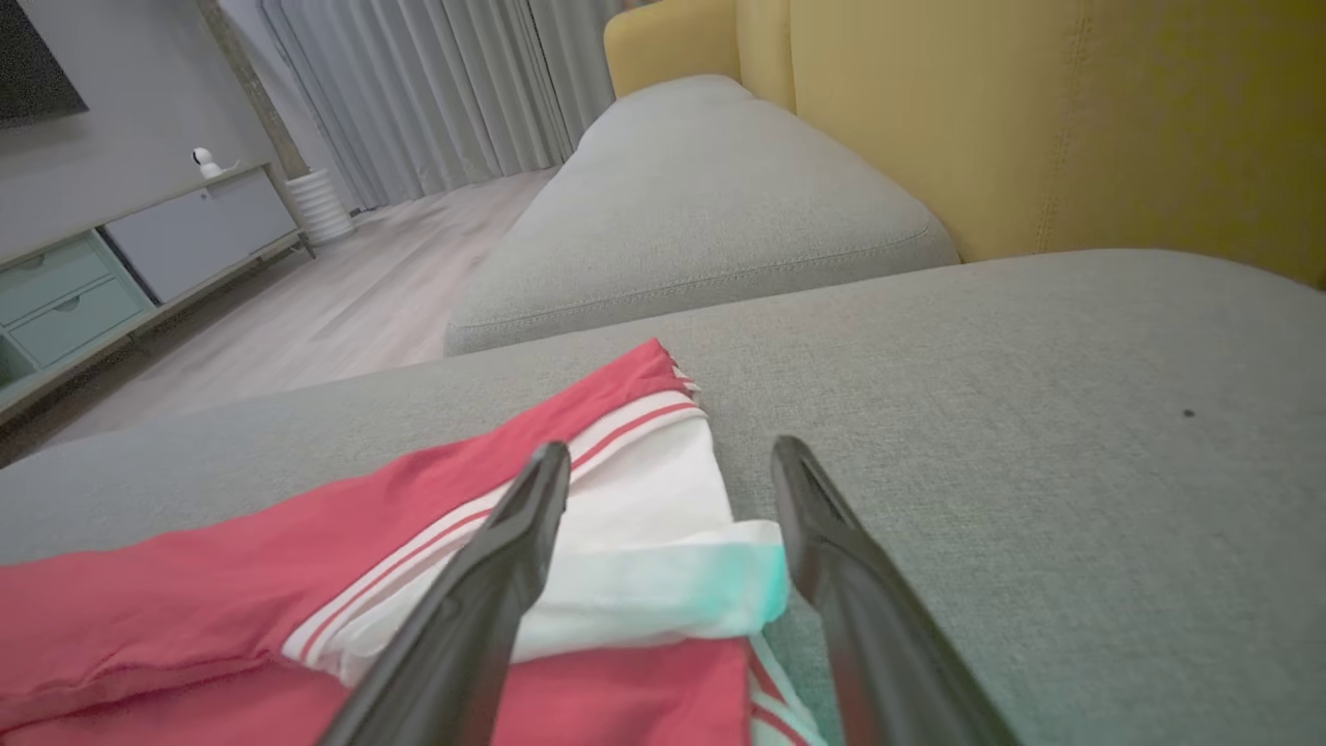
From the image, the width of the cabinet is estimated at 31.9 cm.
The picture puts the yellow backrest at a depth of 40.5 cm.
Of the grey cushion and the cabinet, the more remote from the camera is the cabinet.
